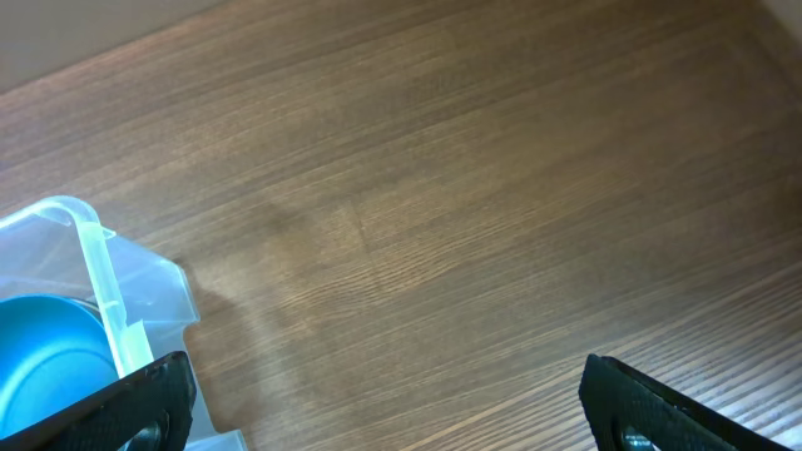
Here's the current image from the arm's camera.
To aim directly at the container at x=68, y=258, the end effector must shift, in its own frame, down.
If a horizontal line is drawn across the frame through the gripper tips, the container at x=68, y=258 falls above it.
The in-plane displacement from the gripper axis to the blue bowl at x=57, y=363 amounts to 29cm left and 18cm down.
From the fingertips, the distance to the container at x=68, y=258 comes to 33cm.
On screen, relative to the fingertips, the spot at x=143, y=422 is lower.
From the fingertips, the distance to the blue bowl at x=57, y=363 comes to 39cm.
